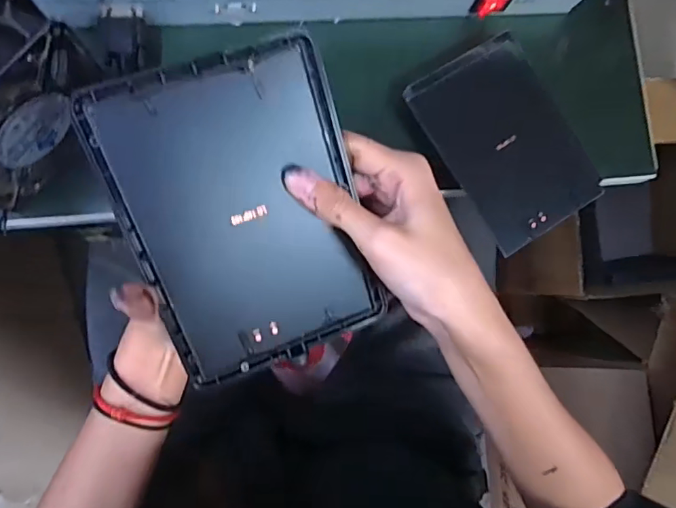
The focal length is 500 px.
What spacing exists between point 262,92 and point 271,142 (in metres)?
0.025

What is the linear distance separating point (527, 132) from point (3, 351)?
1.096 metres

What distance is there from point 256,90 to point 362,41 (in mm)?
211

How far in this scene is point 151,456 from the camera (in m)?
0.337

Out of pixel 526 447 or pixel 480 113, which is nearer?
pixel 526 447

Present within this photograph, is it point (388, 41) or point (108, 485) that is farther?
point (388, 41)

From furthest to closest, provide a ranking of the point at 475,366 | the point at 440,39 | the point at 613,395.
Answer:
1. the point at 613,395
2. the point at 440,39
3. the point at 475,366

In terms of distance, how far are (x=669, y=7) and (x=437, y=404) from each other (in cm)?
146.4

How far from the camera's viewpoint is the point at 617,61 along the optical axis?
44.8 cm

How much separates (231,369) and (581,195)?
31.3cm

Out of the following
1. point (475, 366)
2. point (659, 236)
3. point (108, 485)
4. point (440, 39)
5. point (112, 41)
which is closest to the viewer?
point (475, 366)

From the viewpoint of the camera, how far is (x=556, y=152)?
16.39 inches

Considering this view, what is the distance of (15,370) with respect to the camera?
1058 mm

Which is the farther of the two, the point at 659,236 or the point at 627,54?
the point at 659,236

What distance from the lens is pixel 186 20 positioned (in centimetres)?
39.7

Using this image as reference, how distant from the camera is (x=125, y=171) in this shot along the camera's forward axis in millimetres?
238

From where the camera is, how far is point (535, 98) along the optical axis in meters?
0.414

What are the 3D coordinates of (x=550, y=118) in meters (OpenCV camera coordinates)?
(0.178, -0.113, 0.420)

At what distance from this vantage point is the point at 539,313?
92.2cm

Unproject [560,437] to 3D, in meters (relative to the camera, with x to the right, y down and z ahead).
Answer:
(0.137, 0.113, 0.310)

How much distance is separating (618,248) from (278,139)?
35.71 inches

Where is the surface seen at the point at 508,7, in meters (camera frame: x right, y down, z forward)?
(0.145, -0.209, 0.425)

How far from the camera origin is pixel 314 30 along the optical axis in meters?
0.422
